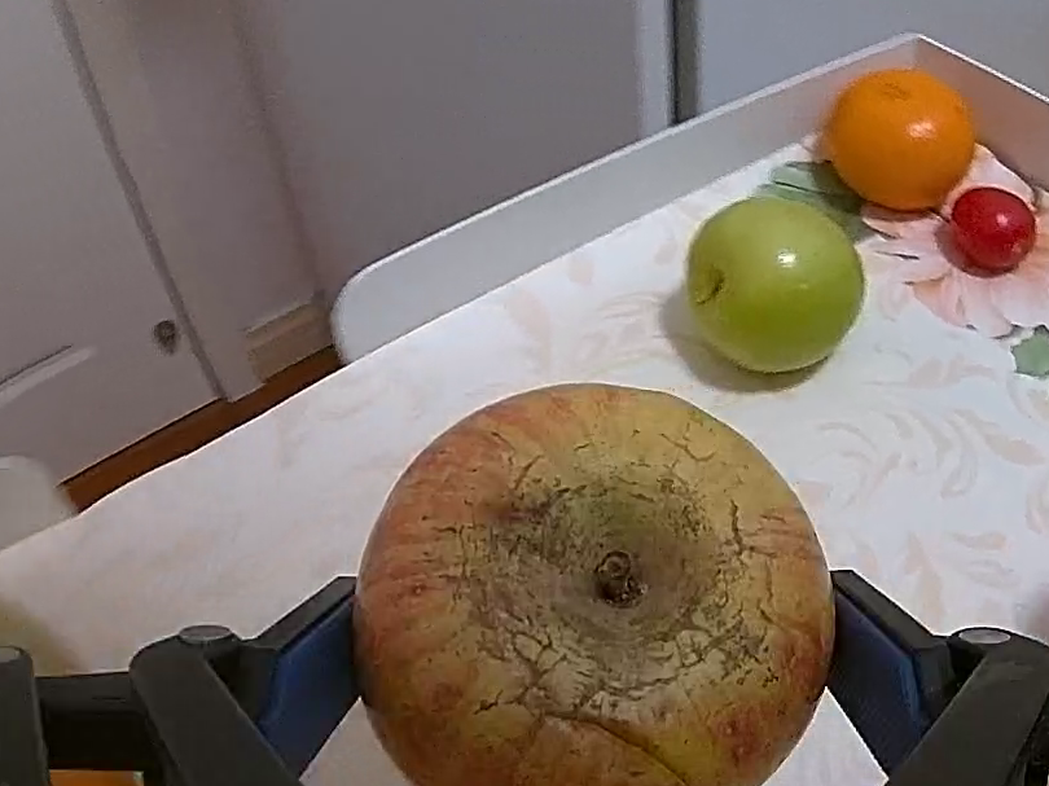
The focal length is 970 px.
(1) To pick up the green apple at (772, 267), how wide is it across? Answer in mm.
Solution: 53 millimetres, roughly.
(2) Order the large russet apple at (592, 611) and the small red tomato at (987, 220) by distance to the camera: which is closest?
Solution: That's the large russet apple.
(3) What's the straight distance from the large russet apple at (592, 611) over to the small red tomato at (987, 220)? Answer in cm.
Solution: It's about 26.0 centimetres.
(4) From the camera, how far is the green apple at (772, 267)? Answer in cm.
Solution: 27.2 centimetres, roughly.
